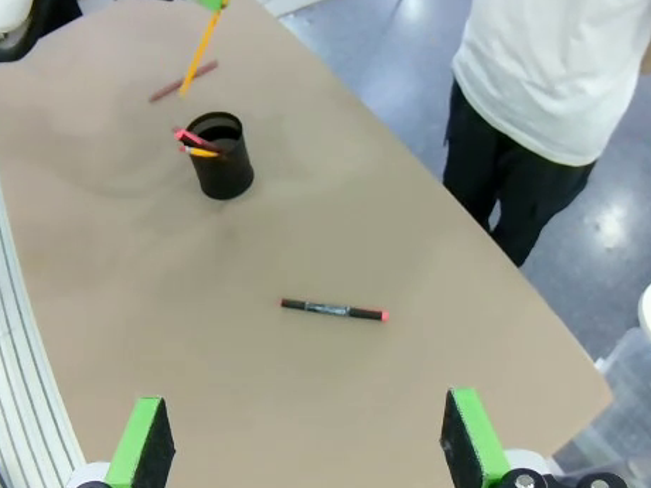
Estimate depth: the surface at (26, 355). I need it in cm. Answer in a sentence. Along the camera's viewing axis, the surface at (26, 355) is 75.8cm out.
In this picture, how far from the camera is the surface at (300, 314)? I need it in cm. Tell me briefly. The surface at (300, 314) lies at roughly 63.4cm from the camera.
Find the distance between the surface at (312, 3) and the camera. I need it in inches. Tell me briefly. The depth of the surface at (312, 3) is 97.8in.
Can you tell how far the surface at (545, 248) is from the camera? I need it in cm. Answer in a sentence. Seen from the camera, the surface at (545, 248) lies at a depth of 170.7cm.
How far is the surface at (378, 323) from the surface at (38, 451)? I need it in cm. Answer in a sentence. In the real scene, the surface at (378, 323) and the surface at (38, 451) are separated by 56.7cm, point to point.
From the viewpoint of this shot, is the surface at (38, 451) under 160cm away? yes
